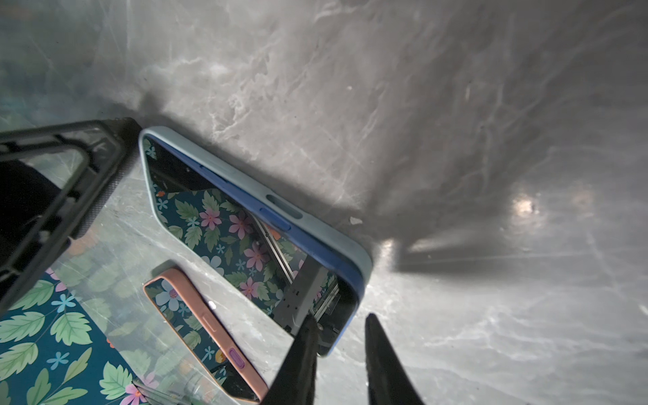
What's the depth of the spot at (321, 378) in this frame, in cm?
17.4 centimetres.
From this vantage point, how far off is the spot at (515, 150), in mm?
72 millimetres.
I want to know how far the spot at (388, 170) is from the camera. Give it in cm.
9.1 centimetres.
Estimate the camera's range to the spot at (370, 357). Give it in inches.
3.1 inches.
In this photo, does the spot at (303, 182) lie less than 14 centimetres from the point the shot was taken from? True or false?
True.
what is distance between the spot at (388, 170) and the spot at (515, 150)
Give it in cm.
4.1 centimetres.
